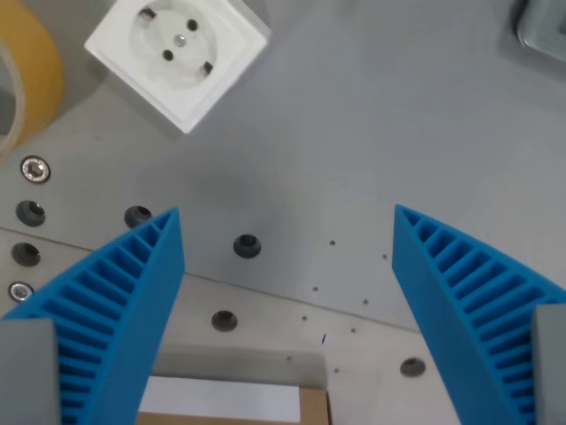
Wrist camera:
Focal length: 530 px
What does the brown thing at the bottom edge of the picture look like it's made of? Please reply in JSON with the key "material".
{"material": "cardboard"}

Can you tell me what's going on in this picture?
A gripper with two blue ribbed fingers is held above a grey surface with holes and screws in it, with a few objects lying around the edges.

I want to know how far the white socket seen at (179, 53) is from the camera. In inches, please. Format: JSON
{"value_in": 10.4}

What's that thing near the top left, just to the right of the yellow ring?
It's a white electrical socket.

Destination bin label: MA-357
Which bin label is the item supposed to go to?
Bin MA-357.

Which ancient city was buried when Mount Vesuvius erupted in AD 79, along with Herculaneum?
It was Pompeii.

